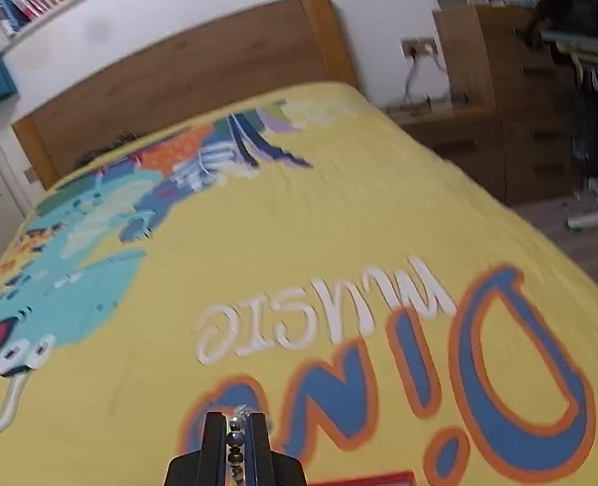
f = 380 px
**What distance separates the spot at pixel (352, 163) from the camera? Reply in plain English.**
From the viewpoint of this photo, the spot at pixel (352, 163) is 82.3 cm away.

**What distance separates the spot at pixel (5, 441) from the camera? Reply in plain English.**
From the viewpoint of this photo, the spot at pixel (5, 441) is 32.6 cm away.

**What distance separates the spot at pixel (408, 316) from the camera? Reply in plain English.**
From the viewpoint of this photo, the spot at pixel (408, 316) is 36.0 cm away.

**What distance separates the spot at pixel (274, 263) from the camera? Reply in plain English.**
From the viewpoint of this photo, the spot at pixel (274, 263) is 52.4 cm away.

**What distance separates the spot at pixel (24, 69) from the camera? Reply in plain English.**
From the viewpoint of this photo, the spot at pixel (24, 69) is 140.0 cm away.

